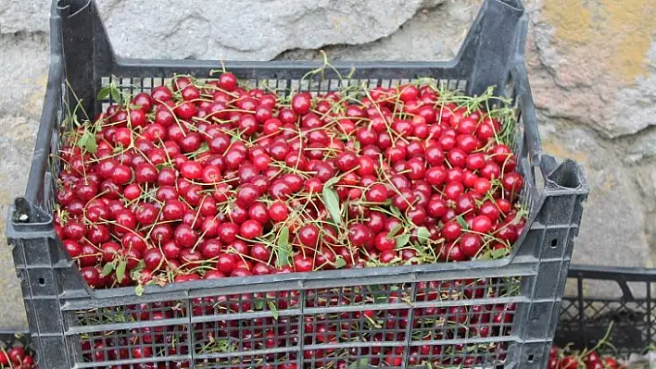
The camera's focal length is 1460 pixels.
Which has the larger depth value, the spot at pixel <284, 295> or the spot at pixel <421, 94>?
the spot at pixel <421, 94>
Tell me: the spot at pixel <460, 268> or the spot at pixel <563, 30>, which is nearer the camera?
the spot at pixel <460, 268>
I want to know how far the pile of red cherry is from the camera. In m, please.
1.41 m
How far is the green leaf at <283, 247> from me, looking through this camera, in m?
1.36 m
